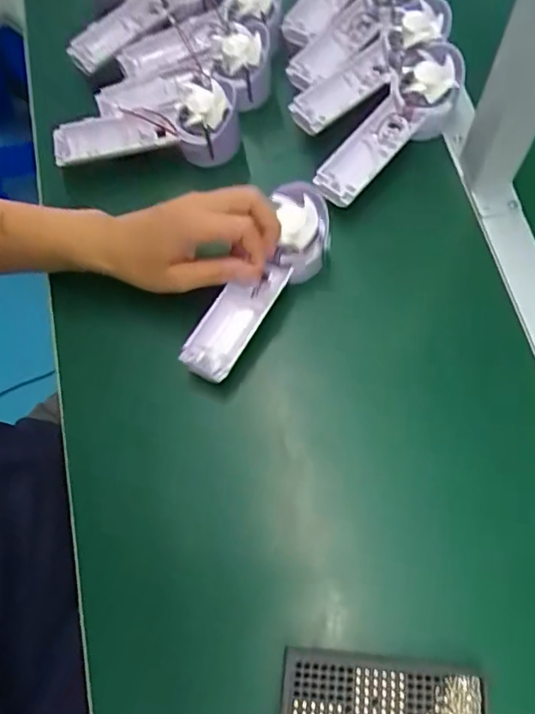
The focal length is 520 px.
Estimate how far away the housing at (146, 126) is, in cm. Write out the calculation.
Edges: (53, 130), (240, 132)
True size ≈ 17.5 cm
Apparent size = sqrt((240 - 53)^2 + (132 - 130)^2) = 187 px
Distance = focal length * true size / apparent size = 520 * 17.5 / 187 = 48.7 cm
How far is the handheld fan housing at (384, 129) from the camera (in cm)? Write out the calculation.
Edges: (456, 47), (336, 207)
True size ≈ 18.0 cm
Apparent size = sqrt((456 - 336)^2 + (207 - 47)^2) = 200 px
Distance = focal length * true size / apparent size = 520 * 18.0 / 200 = 46.8 cm
